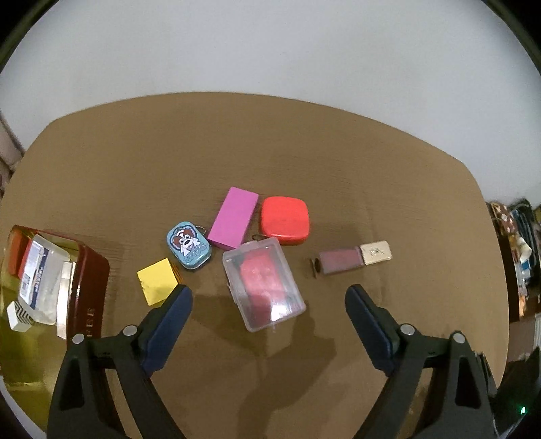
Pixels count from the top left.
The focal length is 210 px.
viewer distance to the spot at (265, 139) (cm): 24.5
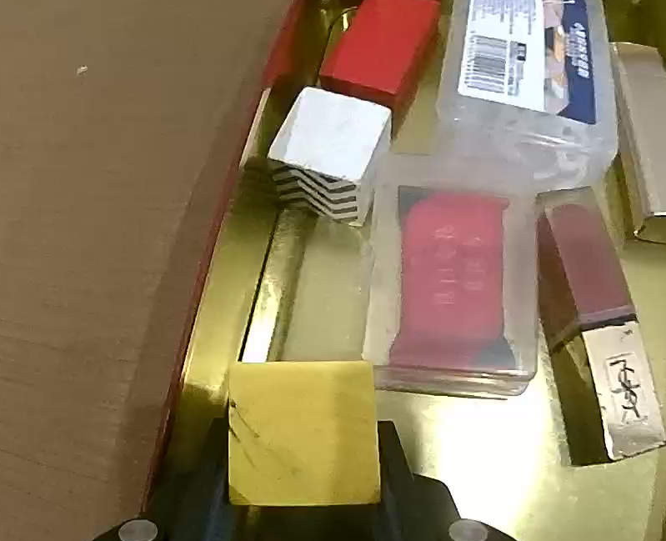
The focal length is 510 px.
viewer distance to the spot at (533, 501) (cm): 14.2
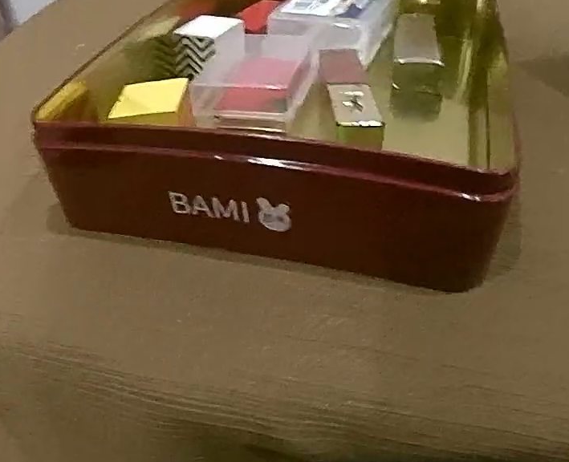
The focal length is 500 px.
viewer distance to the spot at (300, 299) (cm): 17.6
